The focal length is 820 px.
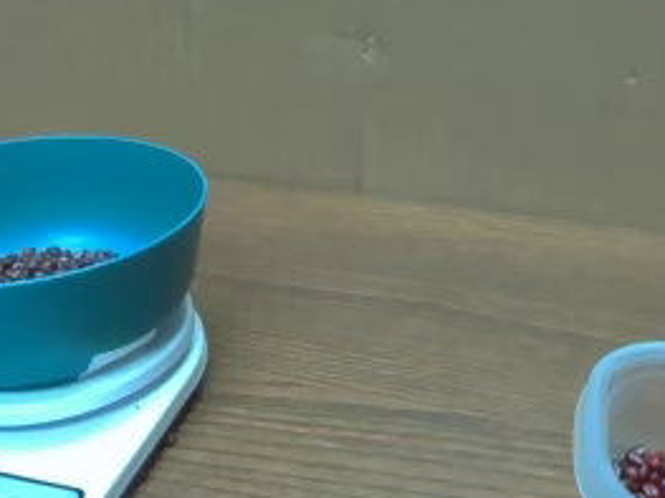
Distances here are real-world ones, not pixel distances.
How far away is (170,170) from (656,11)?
1.119ft

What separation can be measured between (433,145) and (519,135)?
0.216 feet

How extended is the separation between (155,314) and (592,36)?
0.364m

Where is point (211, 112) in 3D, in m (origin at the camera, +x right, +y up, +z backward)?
(-0.099, 0.113, -0.675)

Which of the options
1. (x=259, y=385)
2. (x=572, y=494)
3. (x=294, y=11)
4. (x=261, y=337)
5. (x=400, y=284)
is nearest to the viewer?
(x=572, y=494)

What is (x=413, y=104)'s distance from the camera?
0.618 m

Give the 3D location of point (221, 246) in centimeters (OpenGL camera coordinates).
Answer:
(-7.6, 0.2, -57.3)

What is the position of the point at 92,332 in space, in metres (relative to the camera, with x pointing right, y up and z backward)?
(-0.100, -0.035, -0.349)

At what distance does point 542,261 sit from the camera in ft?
1.821

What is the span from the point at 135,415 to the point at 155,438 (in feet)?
0.046

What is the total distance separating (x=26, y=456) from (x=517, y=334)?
0.268 m

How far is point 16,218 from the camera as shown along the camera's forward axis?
0.460 metres

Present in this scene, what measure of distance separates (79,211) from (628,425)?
310 mm

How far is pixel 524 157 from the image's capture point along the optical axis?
608 mm

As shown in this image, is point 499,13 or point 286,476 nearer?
point 286,476

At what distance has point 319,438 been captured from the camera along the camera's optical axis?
39.5cm

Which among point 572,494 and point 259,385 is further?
point 259,385

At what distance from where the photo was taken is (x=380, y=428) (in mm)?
401

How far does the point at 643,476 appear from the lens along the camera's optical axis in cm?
33.1

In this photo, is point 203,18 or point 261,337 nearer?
point 261,337

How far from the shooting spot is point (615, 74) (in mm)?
563

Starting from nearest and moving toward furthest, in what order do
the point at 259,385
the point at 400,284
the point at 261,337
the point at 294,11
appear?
1. the point at 259,385
2. the point at 261,337
3. the point at 400,284
4. the point at 294,11

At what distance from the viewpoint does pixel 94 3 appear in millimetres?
668
